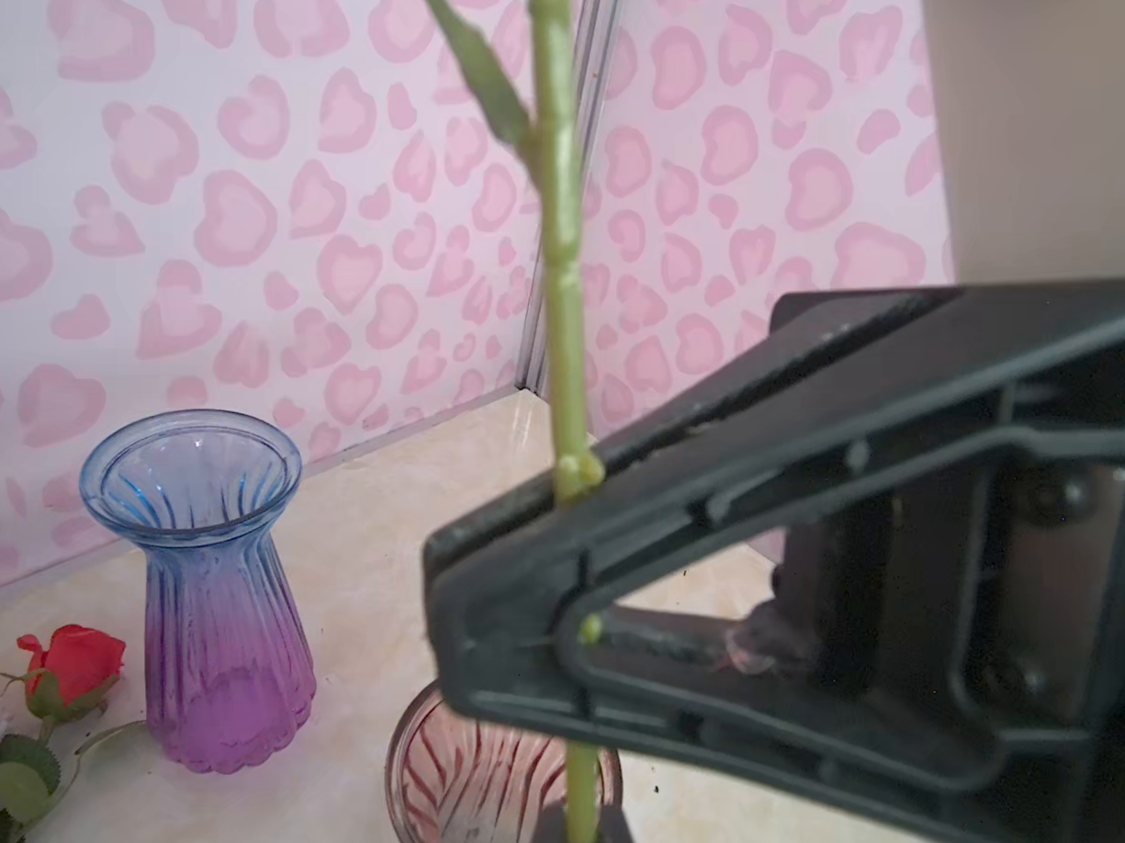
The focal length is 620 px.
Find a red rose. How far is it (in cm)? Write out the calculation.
Position in the image: (83, 658)
Endpoints: (59, 628), (95, 689)
Size in the image = √((95 - 59)² + (689 - 628)²) = 71 px
Real size ≈ 4.6 cm
Distance = focal length × real size / size in the image = 620 × 4.6 / 71 = 40.2 cm
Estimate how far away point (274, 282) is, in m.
0.56
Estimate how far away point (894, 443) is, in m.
0.07
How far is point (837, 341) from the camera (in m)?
0.09
